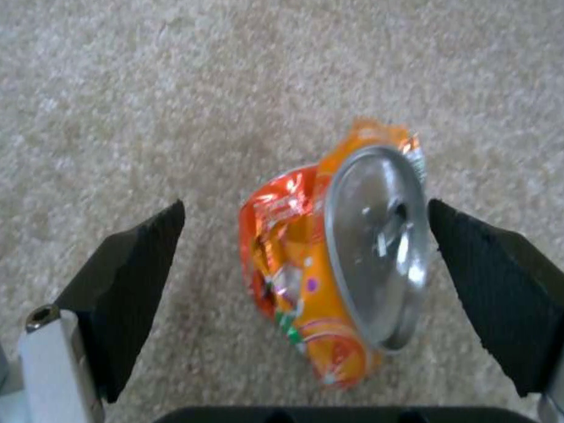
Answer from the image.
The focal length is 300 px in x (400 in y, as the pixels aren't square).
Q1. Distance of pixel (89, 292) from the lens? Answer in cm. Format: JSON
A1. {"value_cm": 7.2}

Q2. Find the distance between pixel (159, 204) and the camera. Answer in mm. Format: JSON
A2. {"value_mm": 147}

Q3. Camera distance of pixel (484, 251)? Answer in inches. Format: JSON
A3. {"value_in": 3.6}

